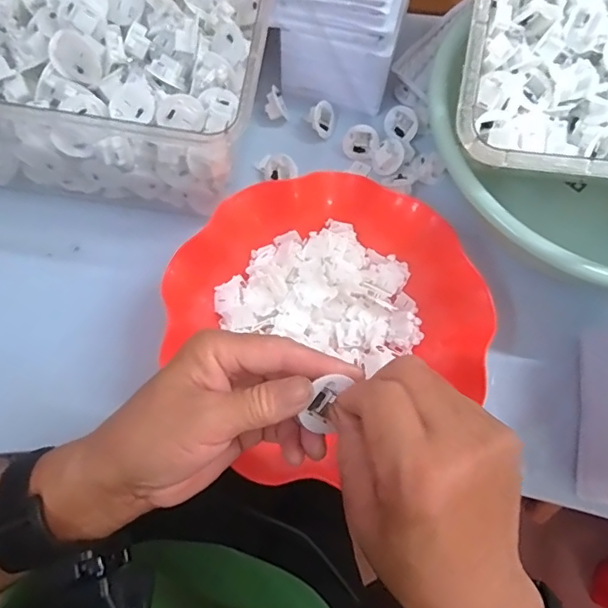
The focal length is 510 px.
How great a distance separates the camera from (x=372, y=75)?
450 millimetres

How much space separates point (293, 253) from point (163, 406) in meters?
0.20

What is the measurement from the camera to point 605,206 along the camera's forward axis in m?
0.46

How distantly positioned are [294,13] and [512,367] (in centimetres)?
33.9

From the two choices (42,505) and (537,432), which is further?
(537,432)

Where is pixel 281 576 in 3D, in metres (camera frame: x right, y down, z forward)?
(-0.020, 0.241, 0.451)

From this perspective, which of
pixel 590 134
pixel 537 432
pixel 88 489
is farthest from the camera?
pixel 537 432

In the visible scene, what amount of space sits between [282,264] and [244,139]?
6.01 inches

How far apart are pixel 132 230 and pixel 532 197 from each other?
35.8cm

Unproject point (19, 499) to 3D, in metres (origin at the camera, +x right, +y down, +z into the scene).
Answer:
(-0.139, 0.096, 0.250)

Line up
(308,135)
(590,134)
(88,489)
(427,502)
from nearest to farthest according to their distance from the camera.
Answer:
(427,502) < (88,489) < (590,134) < (308,135)

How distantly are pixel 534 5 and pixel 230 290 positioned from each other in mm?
290

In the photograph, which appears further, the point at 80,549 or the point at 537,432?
the point at 537,432

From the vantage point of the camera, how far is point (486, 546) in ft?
0.66

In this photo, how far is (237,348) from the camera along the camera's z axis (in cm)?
25.8

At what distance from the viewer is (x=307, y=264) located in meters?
0.40

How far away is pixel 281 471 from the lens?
0.32 metres

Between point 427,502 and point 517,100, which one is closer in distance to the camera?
point 427,502

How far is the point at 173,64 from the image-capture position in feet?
1.22

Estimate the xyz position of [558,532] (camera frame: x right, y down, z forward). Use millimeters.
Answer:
(514, 461, 1032)

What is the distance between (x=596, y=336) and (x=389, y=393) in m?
0.25

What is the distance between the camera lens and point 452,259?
376 millimetres

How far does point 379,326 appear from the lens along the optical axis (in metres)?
0.41
